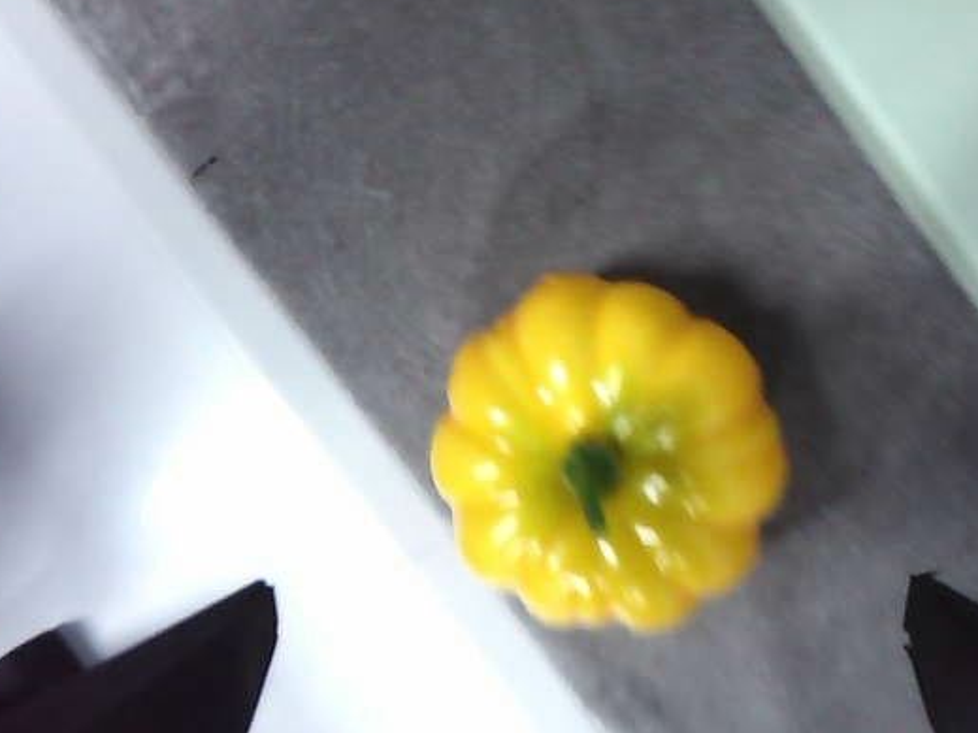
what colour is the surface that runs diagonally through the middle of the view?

it's a mottled dark grey.

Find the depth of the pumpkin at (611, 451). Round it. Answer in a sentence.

In this image, the depth of the pumpkin at (611, 451) is roughly 0.18 metres.

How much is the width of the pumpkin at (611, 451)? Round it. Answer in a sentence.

Edge to edge, the pumpkin at (611, 451) spans 0.07 metres.

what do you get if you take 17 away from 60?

43

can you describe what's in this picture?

a shiny yellow pumpkin-shaped object with a green stem sits on a mottled grey surface. there's something white with a straight edge on the left and something pale green in the top right corner. dark gripper tips poke in at the lower left and lower right.

